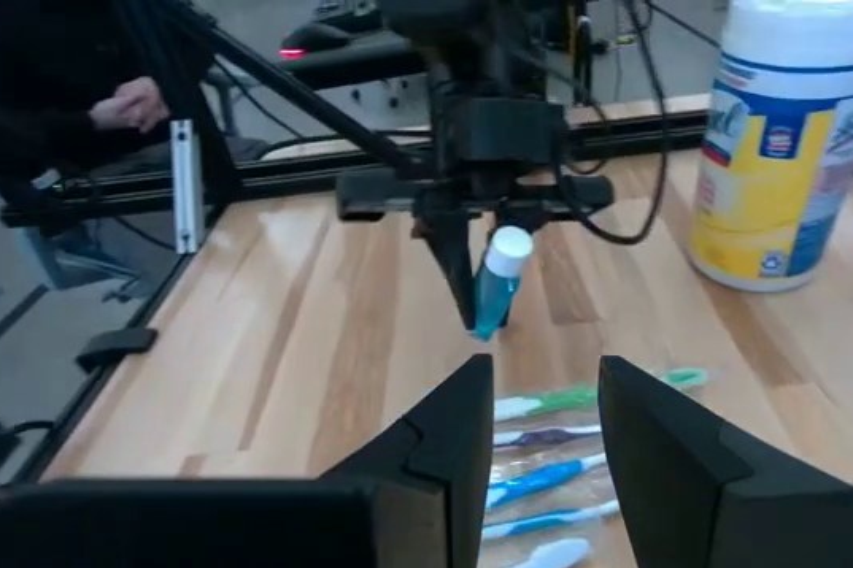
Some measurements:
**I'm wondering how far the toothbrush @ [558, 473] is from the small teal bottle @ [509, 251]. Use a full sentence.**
Taking depth into account, the small teal bottle @ [509, 251] and the toothbrush @ [558, 473] are 13.7 centimetres apart.

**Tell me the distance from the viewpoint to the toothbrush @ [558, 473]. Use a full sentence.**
The distance from the camera to the toothbrush @ [558, 473] is 30.9 centimetres.

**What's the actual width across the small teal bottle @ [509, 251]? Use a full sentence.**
From the image, the width of the small teal bottle @ [509, 251] is estimated at 2.5 centimetres.

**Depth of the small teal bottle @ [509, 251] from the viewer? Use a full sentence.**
Measured from the camera, the small teal bottle @ [509, 251] is 28.6 centimetres away.

